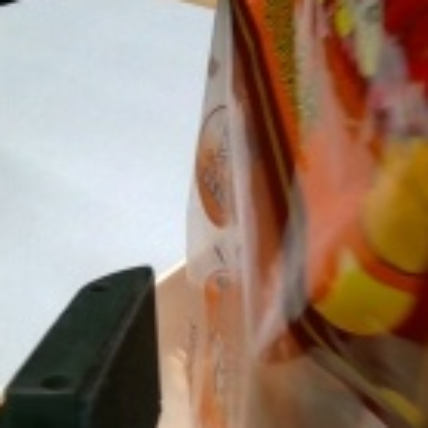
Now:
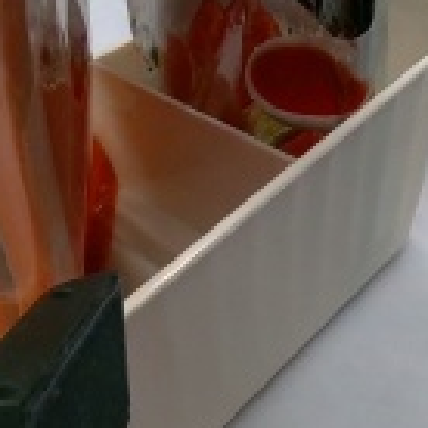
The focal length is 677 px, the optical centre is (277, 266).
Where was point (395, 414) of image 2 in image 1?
out of view
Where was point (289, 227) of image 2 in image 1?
out of view
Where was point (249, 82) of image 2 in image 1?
out of view
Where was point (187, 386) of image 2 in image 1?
out of view
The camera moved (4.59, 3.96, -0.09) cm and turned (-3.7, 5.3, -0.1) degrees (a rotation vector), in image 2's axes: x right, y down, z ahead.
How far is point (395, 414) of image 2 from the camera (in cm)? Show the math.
Match in image 1: out of view, so can't triangulate
Estimated depth ~ 21.4 cm
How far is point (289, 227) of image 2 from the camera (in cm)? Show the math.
Match in image 1: out of view, so can't triangulate
Estimated depth ~ 16.6 cm
